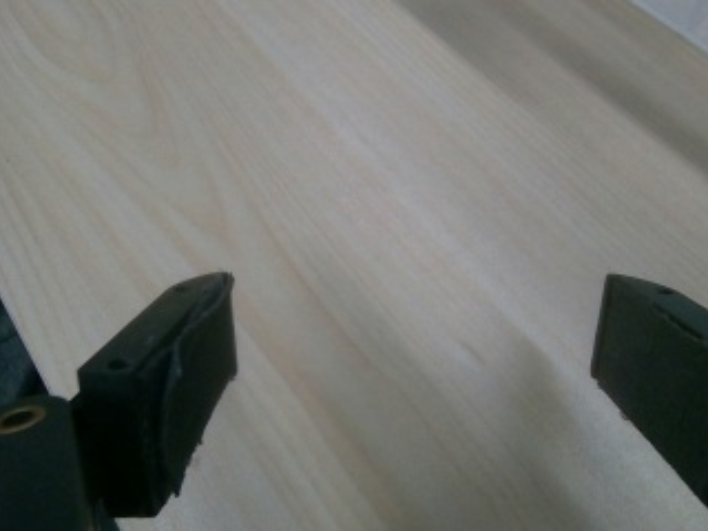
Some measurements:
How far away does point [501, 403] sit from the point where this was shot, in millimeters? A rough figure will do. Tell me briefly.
Approximately 118 mm.

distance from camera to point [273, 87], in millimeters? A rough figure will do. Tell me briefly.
158 mm.

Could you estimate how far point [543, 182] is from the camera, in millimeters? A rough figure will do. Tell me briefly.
Roughly 138 mm from the viewpoint.

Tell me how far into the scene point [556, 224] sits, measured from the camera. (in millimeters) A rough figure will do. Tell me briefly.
133 mm, roughly.

